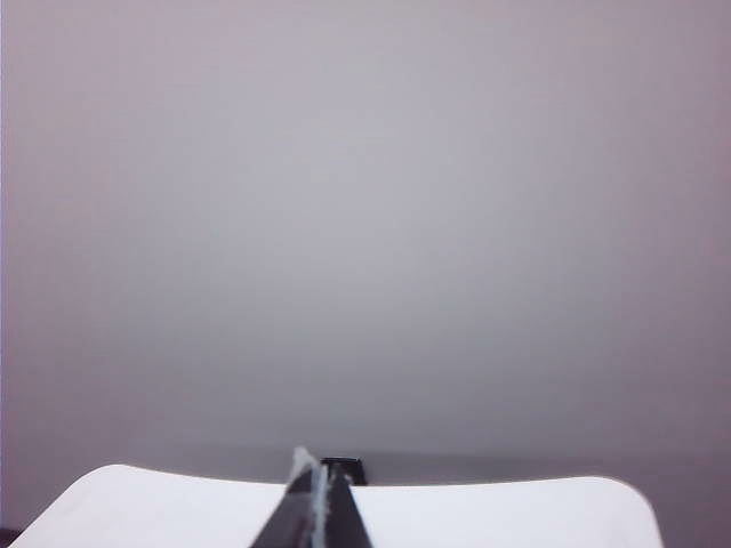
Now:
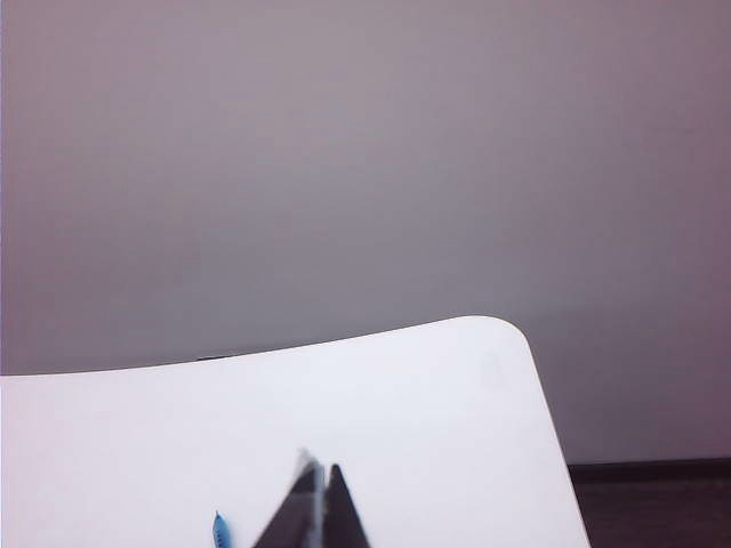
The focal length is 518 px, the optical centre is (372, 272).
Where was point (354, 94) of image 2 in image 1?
[489, 249]
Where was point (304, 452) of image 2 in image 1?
out of view
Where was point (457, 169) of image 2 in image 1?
[583, 317]
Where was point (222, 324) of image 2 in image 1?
[351, 432]
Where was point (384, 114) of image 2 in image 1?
[515, 267]
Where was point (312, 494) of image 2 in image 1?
on the gripper
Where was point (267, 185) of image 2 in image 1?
[405, 318]
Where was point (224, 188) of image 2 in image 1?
[368, 318]
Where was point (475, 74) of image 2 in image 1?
[603, 239]
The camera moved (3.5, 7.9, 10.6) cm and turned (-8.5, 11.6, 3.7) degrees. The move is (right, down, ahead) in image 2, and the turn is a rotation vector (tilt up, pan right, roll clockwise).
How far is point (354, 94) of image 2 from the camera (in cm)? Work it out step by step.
In image 1: (489, 249)
Lens distortion: small
Without the rotation = (489, 249) rotated by (8.5, -11.6, -3.7) degrees = (379, 168)
Parallax in y = 168 - 94 = 74 px
Pixels from centre = 168 - 272 = -104 px
Depth = (focal length * move down - pixels from centre * move ahead) / parallax = (518 * 7.9 - (-104) * 10.6) / 74 = (4092.2 - (-1102.4)) / 74 = 5194.6 / 74 = 70.2 cm
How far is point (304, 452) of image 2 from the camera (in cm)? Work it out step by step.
In image 1: out of view, so can't triangulate
Depth: about 39.5 cm
